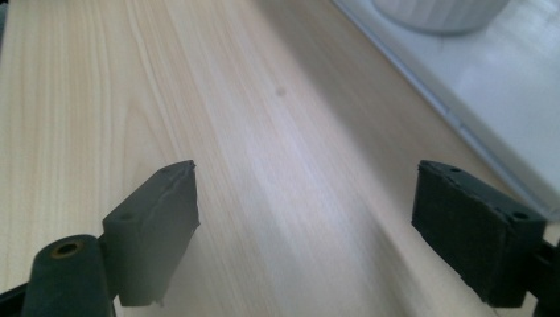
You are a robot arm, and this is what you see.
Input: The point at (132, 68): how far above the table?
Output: 0 millimetres
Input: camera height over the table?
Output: 118 millimetres
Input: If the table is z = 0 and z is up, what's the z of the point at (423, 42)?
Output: 16 millimetres
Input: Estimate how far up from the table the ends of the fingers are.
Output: 19 millimetres
